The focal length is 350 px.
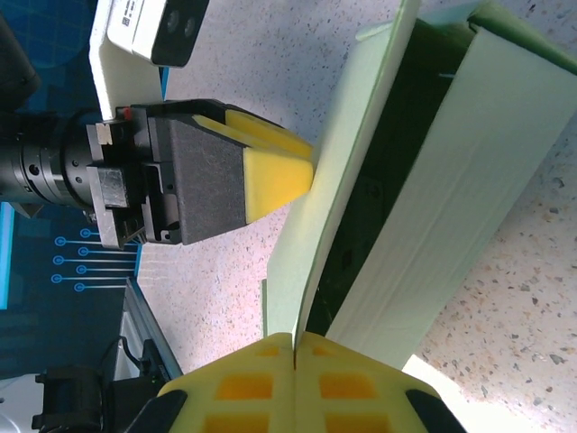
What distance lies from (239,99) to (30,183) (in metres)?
0.221

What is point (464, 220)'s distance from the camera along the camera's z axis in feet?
0.374

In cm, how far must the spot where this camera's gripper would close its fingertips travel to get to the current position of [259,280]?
21.3

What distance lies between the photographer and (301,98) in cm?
27.3

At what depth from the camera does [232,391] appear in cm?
7.1

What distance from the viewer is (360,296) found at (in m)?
0.117

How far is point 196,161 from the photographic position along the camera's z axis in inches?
6.11

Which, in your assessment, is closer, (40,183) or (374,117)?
(374,117)

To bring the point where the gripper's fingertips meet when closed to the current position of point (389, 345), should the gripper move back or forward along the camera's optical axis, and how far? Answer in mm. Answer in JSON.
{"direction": "forward", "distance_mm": 38}

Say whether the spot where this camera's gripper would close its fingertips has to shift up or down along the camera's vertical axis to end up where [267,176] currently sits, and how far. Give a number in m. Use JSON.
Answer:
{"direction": "up", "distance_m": 0.054}

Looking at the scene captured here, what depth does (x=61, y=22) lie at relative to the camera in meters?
0.576

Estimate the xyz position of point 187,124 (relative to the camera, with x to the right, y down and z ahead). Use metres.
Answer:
(-0.044, -0.041, 0.151)

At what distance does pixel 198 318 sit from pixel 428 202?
0.352m

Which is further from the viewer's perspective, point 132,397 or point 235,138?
point 132,397

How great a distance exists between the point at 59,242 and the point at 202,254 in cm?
40.7

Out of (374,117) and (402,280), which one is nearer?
(374,117)

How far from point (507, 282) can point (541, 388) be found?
40 millimetres

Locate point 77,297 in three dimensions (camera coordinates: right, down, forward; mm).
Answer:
(-419, 152, 689)

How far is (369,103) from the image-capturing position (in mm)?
82

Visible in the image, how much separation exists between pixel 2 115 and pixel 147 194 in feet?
0.293

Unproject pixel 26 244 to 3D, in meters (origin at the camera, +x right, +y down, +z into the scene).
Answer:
(-0.471, 0.044, 0.625)

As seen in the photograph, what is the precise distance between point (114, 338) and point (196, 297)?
1.499 ft

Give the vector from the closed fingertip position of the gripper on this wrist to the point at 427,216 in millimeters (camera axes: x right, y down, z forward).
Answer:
(42, -36, 17)

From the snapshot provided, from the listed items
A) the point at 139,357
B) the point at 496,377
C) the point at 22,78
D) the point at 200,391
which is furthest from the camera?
the point at 139,357

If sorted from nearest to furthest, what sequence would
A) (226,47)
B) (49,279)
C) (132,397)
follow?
(226,47) → (132,397) → (49,279)

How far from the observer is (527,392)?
0.134 m

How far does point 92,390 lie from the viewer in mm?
407
